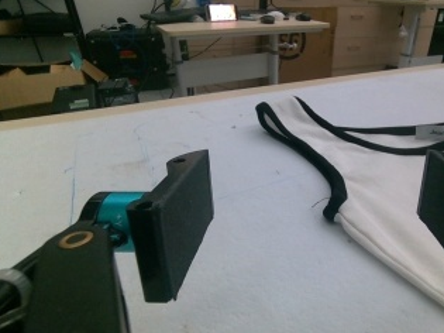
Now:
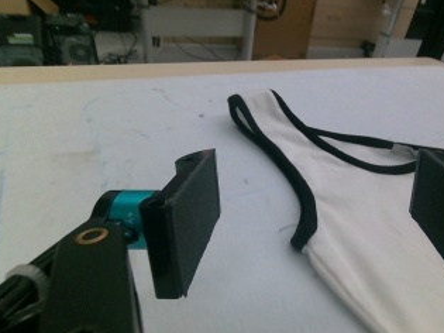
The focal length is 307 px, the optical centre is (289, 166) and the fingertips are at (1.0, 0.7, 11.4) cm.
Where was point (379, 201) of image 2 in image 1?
[407, 177]
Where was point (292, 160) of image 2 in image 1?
[319, 151]
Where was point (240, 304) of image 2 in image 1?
[279, 266]
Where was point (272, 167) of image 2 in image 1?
[301, 159]
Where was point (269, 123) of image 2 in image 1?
[296, 124]
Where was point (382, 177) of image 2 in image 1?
[408, 158]
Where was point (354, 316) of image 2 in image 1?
[391, 270]
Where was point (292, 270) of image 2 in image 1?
[327, 237]
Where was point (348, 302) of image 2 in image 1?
[383, 258]
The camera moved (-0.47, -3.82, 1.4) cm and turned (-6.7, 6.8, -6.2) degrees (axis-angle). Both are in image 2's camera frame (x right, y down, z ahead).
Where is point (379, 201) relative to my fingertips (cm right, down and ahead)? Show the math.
Match in image 1: (407, 177)
Lens distortion: small
With the camera's turn undone = (407, 177) rotated by (6.7, -6.8, 6.2) degrees = (367, 152)
Parallax in y = 152 - 201 = -49 px
Pixels from centre = 152 - 166 = -14 px
Depth = (focal length · move down - pixels from centre · move ahead) / parallax = (307 · (-3.82) - (-14) · 1.4) / (-49) = (-1172.74 - (-19.6)) / (-49) = -1153.14 / (-49) = 23.5 cm
Right of the camera = (x - centre x) · depth / focal length = (379 - 289) · 23.5 / 307 = 6.9 cm
Down from the camera = (y - centre y) · depth / focal length = (201 - 166) · 23.5 / 307 = 2.7 cm
Offset = (right, down, depth) - fingertips = (6.9, 2.7, 23.5) - (1.0, 0.7, 11.4) = (5.9, 2.0, 12.1) cm
Between the fingers? no
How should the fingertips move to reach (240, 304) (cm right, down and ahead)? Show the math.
Match in image 1: (279, 266)
Lens distortion: small
With the camera's turn undone = (279, 266) rotated by (6.7, -6.8, 6.2) degrees = (234, 225)
Parallax in y = 225 - 304 = -79 px
Pixels from centre = 225 - 166 = 59 px
Depth = (focal length · move down - pixels from centre · move ahead) / parallax = (307 · (-3.82) - 59 · 1.4) / (-79) = (-1172.74 - 82.6) / (-79) = -1255.34 / (-79) = 15.9 cm
Right of the camera = (x - centre x) · depth / focal length = (240 - 289) · 15.9 / 307 = -2.5 cm
Down from the camera = (y - centre y) · depth / focal length = (304 - 166) · 15.9 / 307 = 7.1 cm
Offset = (right, down, depth) - fingertips = (-2.5, 7.1, 15.9) - (1.0, 0.7, 11.4) = (-3.5, 6.4, 4.5) cm
Between the fingers? no
